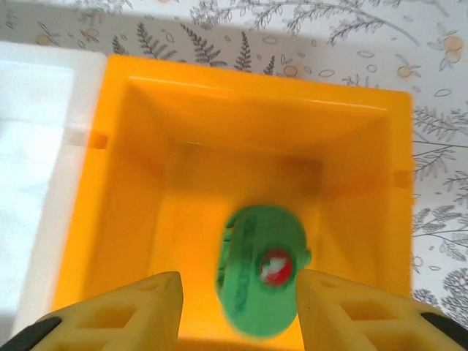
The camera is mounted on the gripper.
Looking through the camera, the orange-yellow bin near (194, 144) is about 7.1 in away.
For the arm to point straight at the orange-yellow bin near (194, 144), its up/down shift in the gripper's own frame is 0.5 in up.
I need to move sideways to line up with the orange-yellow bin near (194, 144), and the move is 1.1 in to the left.
